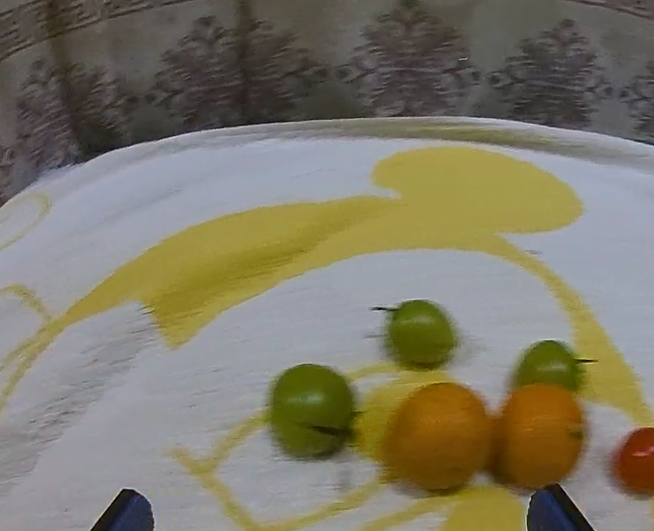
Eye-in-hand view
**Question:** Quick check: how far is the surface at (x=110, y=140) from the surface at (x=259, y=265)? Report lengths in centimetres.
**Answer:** About 33.7 cm.

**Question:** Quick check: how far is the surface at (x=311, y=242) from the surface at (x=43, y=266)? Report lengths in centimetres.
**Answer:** About 17.8 cm.

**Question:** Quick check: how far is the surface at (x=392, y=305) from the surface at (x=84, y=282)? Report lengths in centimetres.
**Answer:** About 17.9 cm.

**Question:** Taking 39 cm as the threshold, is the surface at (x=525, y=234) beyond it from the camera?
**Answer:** No.

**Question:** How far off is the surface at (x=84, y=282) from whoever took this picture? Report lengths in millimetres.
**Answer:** About 267 mm.

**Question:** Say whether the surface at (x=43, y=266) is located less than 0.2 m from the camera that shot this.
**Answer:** No.

